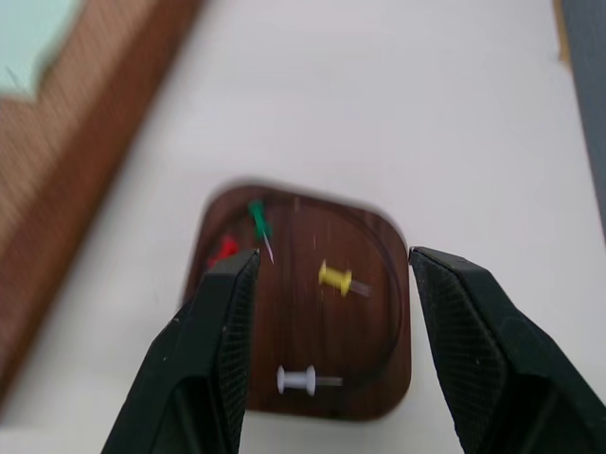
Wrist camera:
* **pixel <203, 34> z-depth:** 0.197 m
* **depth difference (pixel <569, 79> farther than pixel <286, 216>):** 0.127 m
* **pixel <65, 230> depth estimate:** 0.127 m
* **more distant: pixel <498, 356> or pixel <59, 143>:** pixel <59, 143>
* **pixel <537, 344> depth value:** 0.061 m
